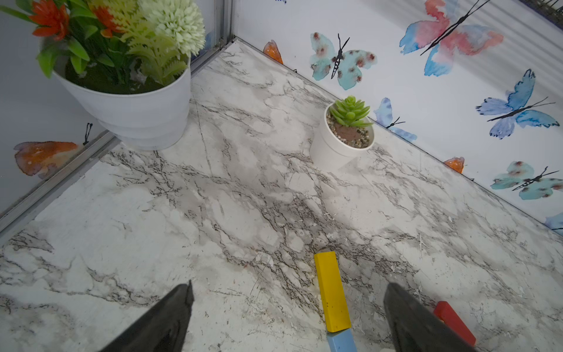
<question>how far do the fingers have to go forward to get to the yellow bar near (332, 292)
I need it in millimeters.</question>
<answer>~112 millimeters.</answer>
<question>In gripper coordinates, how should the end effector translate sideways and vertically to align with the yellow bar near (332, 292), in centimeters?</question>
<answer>Right 6.6 centimeters, down 16.3 centimeters.</answer>
